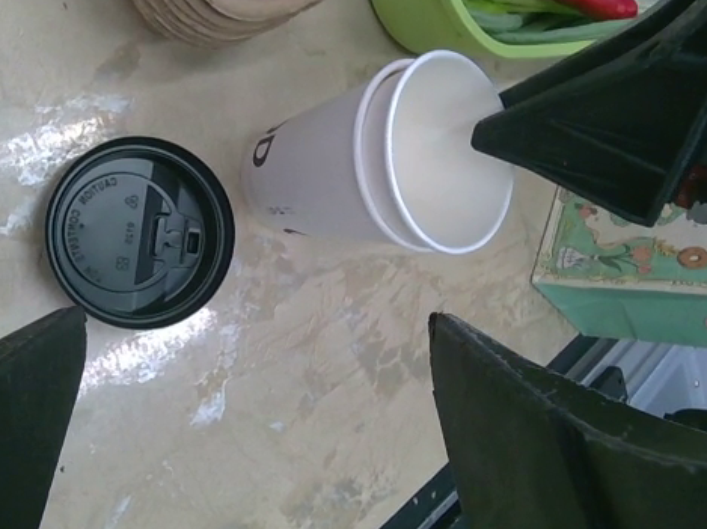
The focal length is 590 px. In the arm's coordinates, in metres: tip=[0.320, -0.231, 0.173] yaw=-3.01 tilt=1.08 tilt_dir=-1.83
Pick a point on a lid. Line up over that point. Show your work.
Lid: at (137, 217)
Spot straight below the gripper: (68, 307)
Offset right in the picture: about 0.029 m
Offset up in the picture: about 0.045 m
Picture right, in the arm's axes = (cos(yaw), sin(yaw)) = (cos(-3.01), sin(-3.01)) = (-0.991, -0.131)
Picture up, in the arm's axes = (-sin(yaw), cos(yaw)) = (0.131, -0.991)
Move = offset right * picture right + offset up * picture up = 0.029 * (-0.991, -0.131) + 0.045 * (0.131, -0.991) = (-0.023, -0.048) m
Goal = tip + move = (0.320, -0.231) + (-0.023, -0.048) = (0.297, -0.279) m
Distance to move = sqrt((-0.023)^2 + (-0.048)^2) = 0.053 m
Already lined up (within 0.02 m)? 0.053 >= 0.02, so no
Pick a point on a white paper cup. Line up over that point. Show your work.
White paper cup: at (379, 165)
Spot straight below the gripper: (68, 307)
Offset right in the picture: about 0.082 m
Offset up in the picture: about 0.058 m
Picture right, in the arm's axes = (cos(yaw), sin(yaw)) = (cos(-3.01), sin(-3.01)) = (-0.991, -0.131)
Picture up, in the arm's axes = (-sin(yaw), cos(yaw)) = (0.131, -0.991)
Move = offset right * picture right + offset up * picture up = 0.082 * (-0.991, -0.131) + 0.058 * (0.131, -0.991) = (-0.074, -0.068) m
Goal = tip + move = (0.320, -0.231) + (-0.074, -0.068) = (0.246, -0.299) m
Distance to move = sqrt((-0.074)^2 + (-0.068)^2) = 0.100 m
Already lined up (within 0.02 m)? 0.100 >= 0.02, so no
